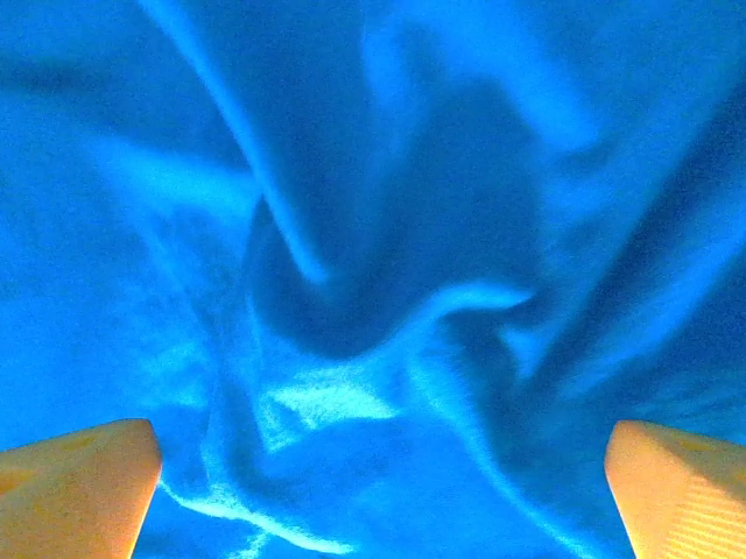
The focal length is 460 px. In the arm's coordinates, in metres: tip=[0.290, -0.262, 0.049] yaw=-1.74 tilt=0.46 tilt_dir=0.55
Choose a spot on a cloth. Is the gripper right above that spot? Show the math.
Cloth: pixel (385, 249)
Where the gripper would land: (420, 385)
Offset right in the picture ≈ -0.011 m
Offset up in the picture ≈ 0.038 m
Picture right, in the arm's axes = (cos(yaw), sin(yaw)) = (cos(-1.74), sin(-1.74)) = (-0.168, -0.986)
Picture up, in the arm's axes = (-sin(yaw), cos(yaw)) = (0.986, -0.168)
Move = offset right · picture right + offset up · picture up = -0.011 · (-0.168, -0.986) + 0.038 · (0.986, -0.168) = (0.039, 0.004) m
Target = tip + move = (0.290, -0.262) + (0.039, 0.004) = (0.329, -0.258) m
Distance to move = √(0.039² + 0.004²) = 0.039 m
Lined up (within 0.02 m)? 0.039 ≥ 0.02, so no
